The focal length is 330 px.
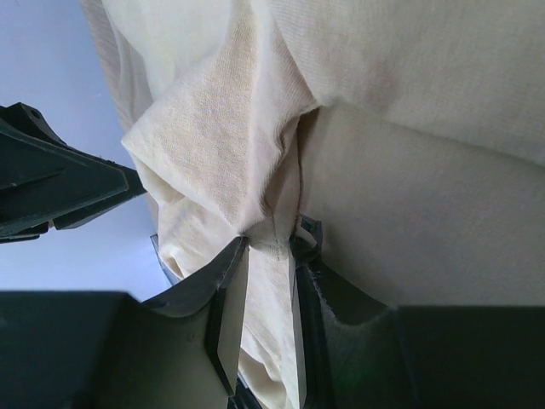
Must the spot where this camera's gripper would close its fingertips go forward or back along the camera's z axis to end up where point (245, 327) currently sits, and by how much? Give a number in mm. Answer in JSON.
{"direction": "forward", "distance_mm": 90}

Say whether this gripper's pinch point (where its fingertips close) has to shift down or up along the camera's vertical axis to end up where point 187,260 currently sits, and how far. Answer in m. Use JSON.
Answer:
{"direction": "down", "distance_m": 0.027}

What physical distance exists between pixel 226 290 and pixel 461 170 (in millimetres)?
61

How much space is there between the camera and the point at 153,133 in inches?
5.68

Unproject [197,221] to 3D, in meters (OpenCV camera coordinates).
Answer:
(-0.054, 0.013, 0.239)

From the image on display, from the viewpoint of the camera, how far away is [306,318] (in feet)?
0.260

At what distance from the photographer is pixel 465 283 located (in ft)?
0.259

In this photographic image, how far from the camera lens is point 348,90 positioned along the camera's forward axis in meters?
0.079

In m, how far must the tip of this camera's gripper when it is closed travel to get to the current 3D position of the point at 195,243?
0.117

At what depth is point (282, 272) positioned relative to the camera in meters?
0.163

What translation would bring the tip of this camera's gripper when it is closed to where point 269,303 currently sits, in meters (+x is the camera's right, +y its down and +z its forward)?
(0.000, 0.041, 0.047)

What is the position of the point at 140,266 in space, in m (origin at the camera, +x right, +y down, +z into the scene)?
(-0.265, 0.123, 0.657)

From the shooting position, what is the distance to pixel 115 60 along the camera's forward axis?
31.0cm

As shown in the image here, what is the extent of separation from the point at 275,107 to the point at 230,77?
0.083 ft

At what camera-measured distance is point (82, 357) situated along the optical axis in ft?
0.101

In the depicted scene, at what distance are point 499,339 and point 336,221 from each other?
0.081 meters

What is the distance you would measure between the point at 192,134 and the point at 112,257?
557 mm

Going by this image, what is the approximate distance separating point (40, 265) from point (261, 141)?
57.6 centimetres

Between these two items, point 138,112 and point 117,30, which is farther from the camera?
point 138,112

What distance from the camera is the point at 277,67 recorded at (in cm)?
9.3

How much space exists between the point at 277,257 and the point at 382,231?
0.070 m

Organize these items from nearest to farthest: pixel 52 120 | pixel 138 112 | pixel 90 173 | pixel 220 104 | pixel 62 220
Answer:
1. pixel 220 104
2. pixel 90 173
3. pixel 62 220
4. pixel 138 112
5. pixel 52 120

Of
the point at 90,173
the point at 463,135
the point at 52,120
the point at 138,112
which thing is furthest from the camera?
the point at 52,120

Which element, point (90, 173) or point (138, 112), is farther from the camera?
point (138, 112)

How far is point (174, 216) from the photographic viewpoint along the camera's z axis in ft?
0.859

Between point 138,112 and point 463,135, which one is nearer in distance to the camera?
point 463,135

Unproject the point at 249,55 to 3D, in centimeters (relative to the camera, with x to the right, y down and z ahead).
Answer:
(-0.8, -4.7, 10.6)
